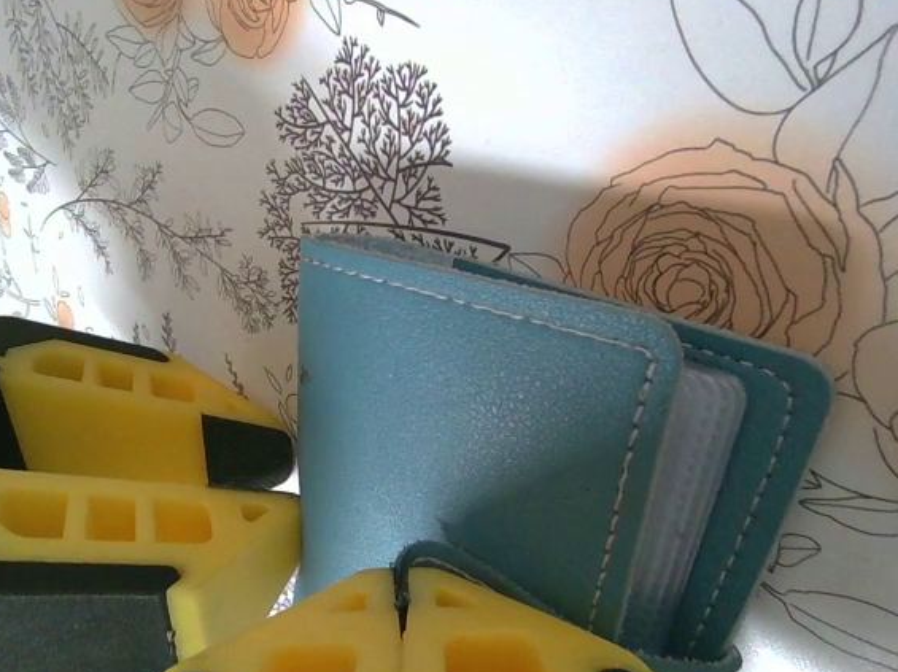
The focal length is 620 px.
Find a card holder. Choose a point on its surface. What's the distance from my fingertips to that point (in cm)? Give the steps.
Where the fingertips would meet: pixel (401, 599), depth ≈ 9.3 cm
Card holder: pixel (490, 412), depth ≈ 8.5 cm
Forward = object depth − fingertip depth = 8.5 − 9.3 = -0.8 cm
Right of the fingertips ≈ 1.2 cm
Down from the fingertips ≈ -2.9 cm
Total distance = √(forward² + right² + down²) = √((-0.8)² + 1.2² + (-2.9)²) = 3.2 cm
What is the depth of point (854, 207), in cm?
7.1
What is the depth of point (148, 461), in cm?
13.9
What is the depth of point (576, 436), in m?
0.076
